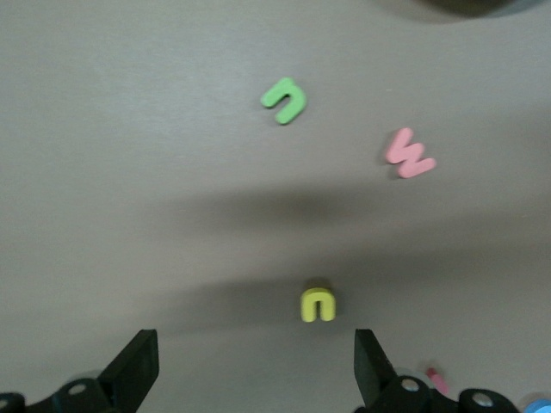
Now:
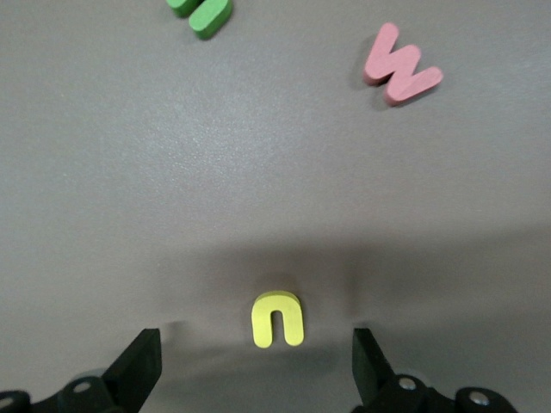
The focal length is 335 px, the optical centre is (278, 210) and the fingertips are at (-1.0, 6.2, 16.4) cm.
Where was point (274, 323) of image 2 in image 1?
[317, 307]
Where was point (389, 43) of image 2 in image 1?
[405, 140]
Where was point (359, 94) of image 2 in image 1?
[380, 168]
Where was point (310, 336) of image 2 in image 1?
[337, 315]
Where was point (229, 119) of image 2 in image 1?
[293, 177]
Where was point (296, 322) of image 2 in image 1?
[331, 307]
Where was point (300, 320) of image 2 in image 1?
[334, 306]
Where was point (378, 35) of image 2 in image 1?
[398, 135]
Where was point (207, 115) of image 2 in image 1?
[276, 172]
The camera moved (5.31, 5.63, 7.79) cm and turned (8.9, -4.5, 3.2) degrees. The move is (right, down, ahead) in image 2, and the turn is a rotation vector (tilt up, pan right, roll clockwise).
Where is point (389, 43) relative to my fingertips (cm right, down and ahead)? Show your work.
Match in image 1: (405, 140)
Lens distortion: small
Without the rotation = (405, 140) rotated by (-8.9, 4.5, -3.2) degrees = (430, 184)
Parallax in y = 184 - 43 = 141 px
Pixels from centre = 184 - 210 = -26 px
Depth = (focal length * move down - pixels from centre * move ahead) / parallax = (335 * 5.63 - (-26) * 7.79) / 141 = (1886.05 - (-202.54)) / 141 = 2088.59 / 141 = 14.8 cm
Right of the camera ~ 5.0 cm
Down from the camera ~ -7.5 cm
From the fingertips = (right, down, depth) - fingertips = (5.0, -7.5, 14.8) - (-1.0, 6.2, 16.4) = (6.0, -13.7, -1.6) cm
Between the fingers? no
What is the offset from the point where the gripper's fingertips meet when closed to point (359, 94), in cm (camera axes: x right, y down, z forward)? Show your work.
Match in image 1: (380, 168)
Lens distortion: small
Without the rotation = (380, 168) rotated by (-8.9, 4.5, -3.2) degrees = (407, 213)
Parallax in y = 213 - 94 = 119 px
Pixels from centre = 213 - 210 = 3 px
Depth = (focal length * move down - pixels from centre * move ahead) / parallax = (335 * 5.63 - 3 * 7.79) / 119 = (1886.05 - 23.37) / 119 = 1862.68 / 119 = 15.7 cm
Right of the camera = (x - centre x) * depth / focal length = (359 - 278) * 15.7 / 335 = 3.8 cm
Down from the camera = (y - centre y) * depth / focal length = (94 - 210) * 15.7 / 335 = -5.4 cm
From the fingertips = (right, down, depth) - fingertips = (3.8, -5.4, 15.7) - (-1.0, 6.2, 16.4) = (4.8, -11.6, -0.7) cm
Between the fingers? no
